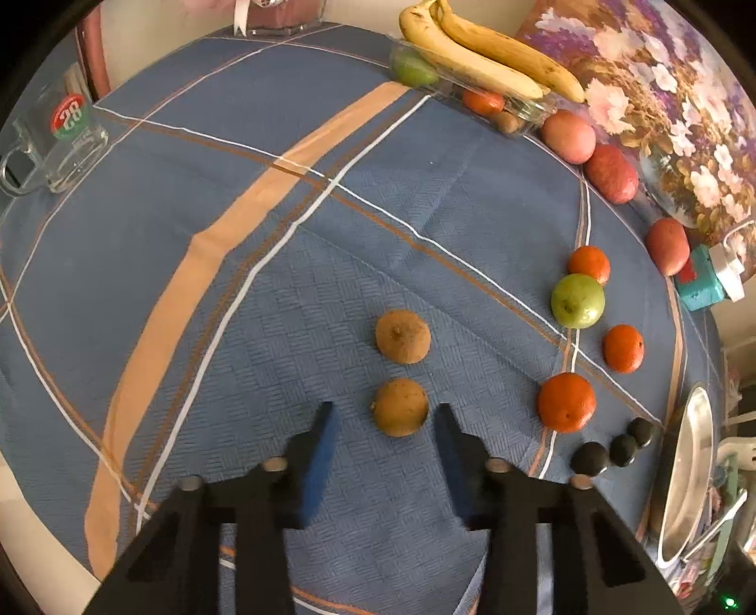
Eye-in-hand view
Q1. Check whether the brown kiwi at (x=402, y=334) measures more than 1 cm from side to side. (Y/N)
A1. Y

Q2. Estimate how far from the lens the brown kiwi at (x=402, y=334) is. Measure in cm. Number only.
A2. 12.9

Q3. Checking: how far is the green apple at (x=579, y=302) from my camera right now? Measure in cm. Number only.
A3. 15.1

